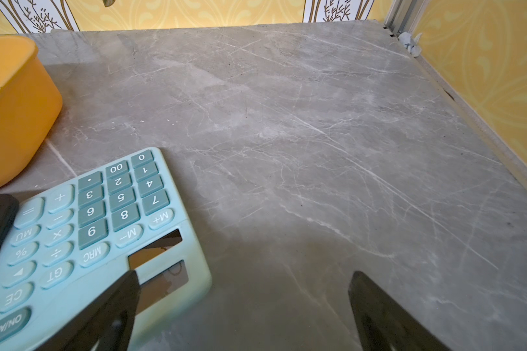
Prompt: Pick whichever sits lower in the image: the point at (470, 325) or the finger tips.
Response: the point at (470, 325)

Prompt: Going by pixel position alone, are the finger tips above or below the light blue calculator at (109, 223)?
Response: below

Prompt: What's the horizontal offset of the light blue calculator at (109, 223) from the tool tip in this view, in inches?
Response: 3.7 to the left

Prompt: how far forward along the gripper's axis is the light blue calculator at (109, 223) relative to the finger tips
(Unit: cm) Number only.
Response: 5.5

